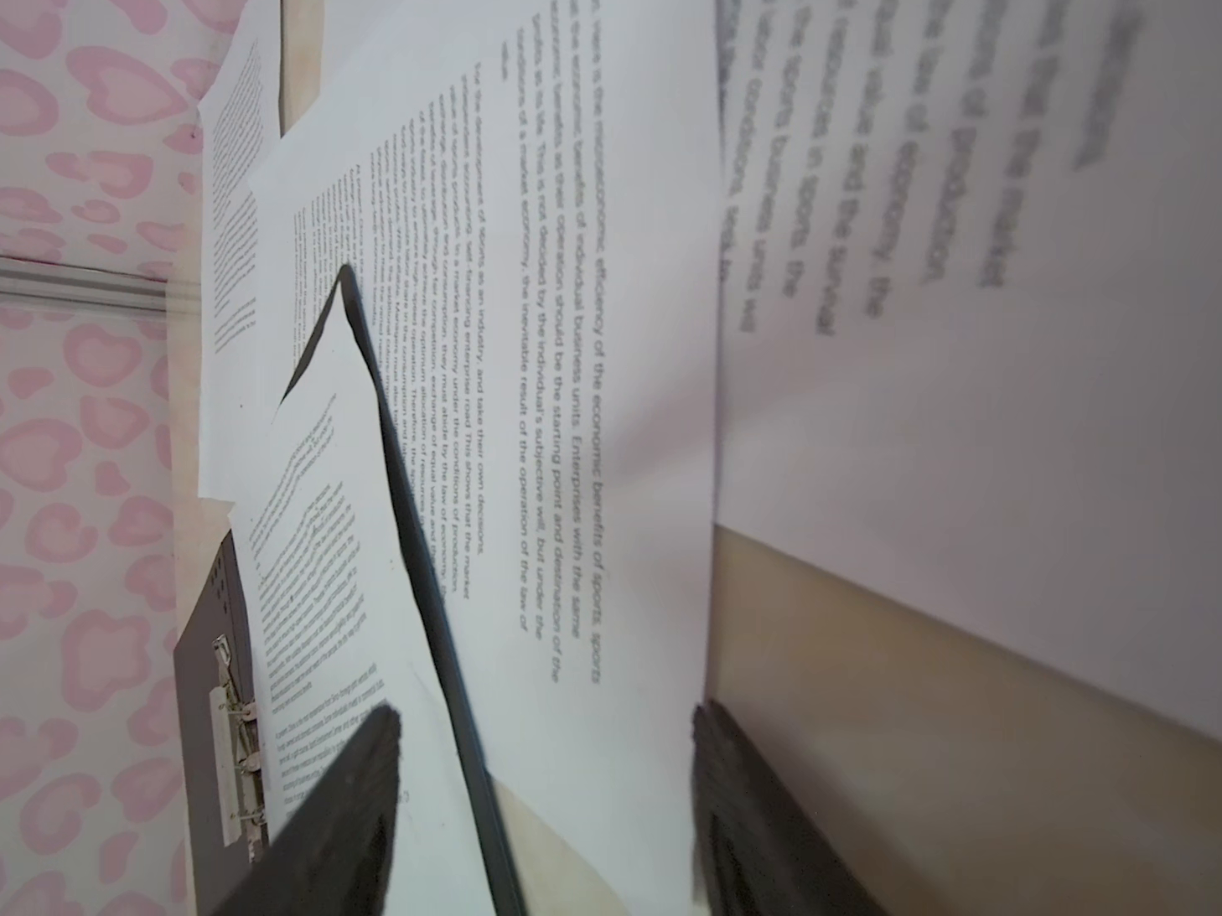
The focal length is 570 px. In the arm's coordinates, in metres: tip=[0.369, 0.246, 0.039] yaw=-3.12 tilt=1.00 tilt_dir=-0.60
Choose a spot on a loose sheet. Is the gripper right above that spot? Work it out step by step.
Loose sheet: pixel (579, 432)
Going straight down, the gripper lands at: (641, 692)
Gap right in the image ≈ -0.016 m
Gap up in the image ≈ 0.048 m
Image right, in the arm's axes = (cos(yaw), sin(yaw)) = (cos(-3.12), sin(-3.12)) = (-1.000, -0.022)
Image up, in the arm's axes = (-sin(yaw), cos(yaw)) = (0.022, -1.000)
Move = gap right × image right + gap up × image up = -0.016 × (-1.000, -0.022) + 0.048 × (0.022, -1.000) = (0.017, -0.048) m
New position = tip + move = (0.369, 0.246) + (0.017, -0.048) = (0.386, 0.198) m
Distance to move = √(0.017² + (-0.048)²) = 0.051 m
Lined up (within 0.02 m)? 0.051 ≥ 0.02, so no
